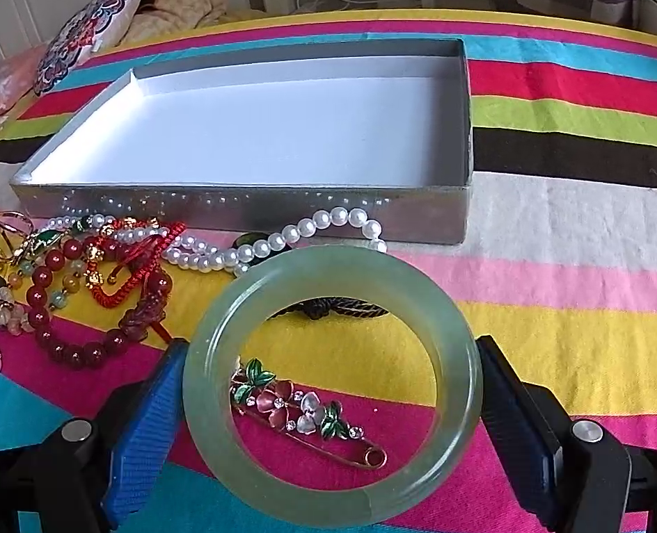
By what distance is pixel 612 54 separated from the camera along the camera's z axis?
0.299 m

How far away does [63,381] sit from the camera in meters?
0.167

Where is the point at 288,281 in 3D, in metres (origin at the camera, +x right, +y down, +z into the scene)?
(-0.011, 0.004, 0.119)

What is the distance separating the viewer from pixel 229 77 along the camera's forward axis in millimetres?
322

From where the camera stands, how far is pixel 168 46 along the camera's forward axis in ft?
1.530

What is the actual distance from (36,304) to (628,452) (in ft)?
0.774

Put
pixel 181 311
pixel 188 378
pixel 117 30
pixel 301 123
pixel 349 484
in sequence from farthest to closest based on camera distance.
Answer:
pixel 117 30 > pixel 301 123 > pixel 181 311 > pixel 349 484 > pixel 188 378

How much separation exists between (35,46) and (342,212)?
5.931 ft

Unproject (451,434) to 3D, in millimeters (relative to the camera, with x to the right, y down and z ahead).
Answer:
(30, 41, 96)

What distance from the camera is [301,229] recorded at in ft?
0.590

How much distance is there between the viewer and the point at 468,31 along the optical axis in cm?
35.2

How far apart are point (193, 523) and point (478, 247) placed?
159 millimetres

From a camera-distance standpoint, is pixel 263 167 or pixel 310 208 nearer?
pixel 310 208

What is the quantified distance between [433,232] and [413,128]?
91 millimetres

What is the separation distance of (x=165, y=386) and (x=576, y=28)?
1.560 feet

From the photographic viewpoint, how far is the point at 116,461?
0.216ft

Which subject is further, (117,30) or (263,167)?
(117,30)

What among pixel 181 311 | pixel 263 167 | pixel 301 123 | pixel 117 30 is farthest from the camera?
pixel 117 30

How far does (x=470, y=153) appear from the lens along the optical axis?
0.561 ft

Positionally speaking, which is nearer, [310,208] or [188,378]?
[188,378]

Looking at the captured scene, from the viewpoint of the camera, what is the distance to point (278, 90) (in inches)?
12.03

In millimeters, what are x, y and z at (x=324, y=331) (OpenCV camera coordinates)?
(-2, 25, 167)

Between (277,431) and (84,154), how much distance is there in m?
0.275
